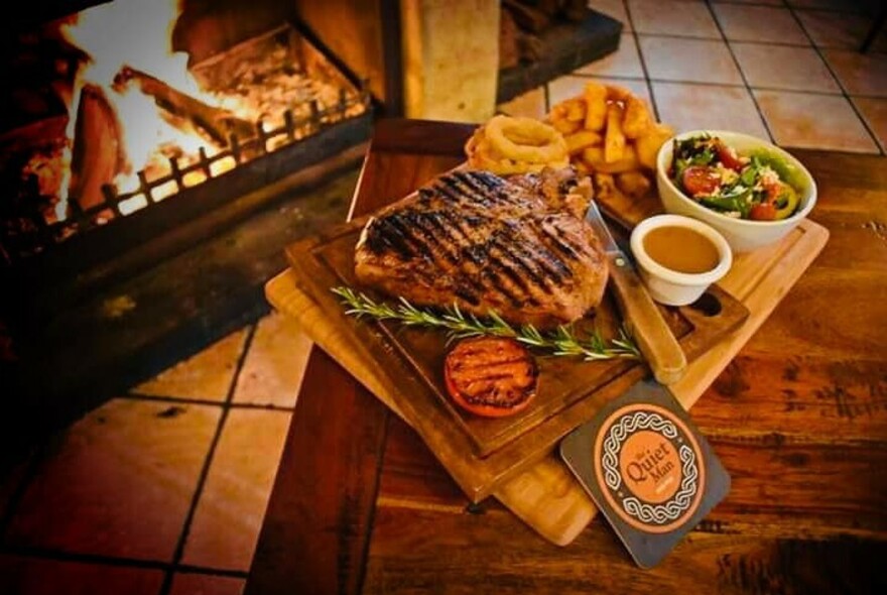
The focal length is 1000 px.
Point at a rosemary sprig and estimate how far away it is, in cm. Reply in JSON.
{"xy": [492, 326], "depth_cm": 67.7}
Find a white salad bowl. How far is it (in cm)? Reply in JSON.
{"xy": [725, 223], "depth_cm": 72.0}
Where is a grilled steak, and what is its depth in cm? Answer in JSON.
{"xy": [488, 247], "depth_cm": 70.0}
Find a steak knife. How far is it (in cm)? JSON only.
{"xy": [640, 309], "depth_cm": 68.8}
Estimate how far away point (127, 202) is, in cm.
105.5
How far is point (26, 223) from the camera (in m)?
0.97
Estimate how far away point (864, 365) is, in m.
0.73
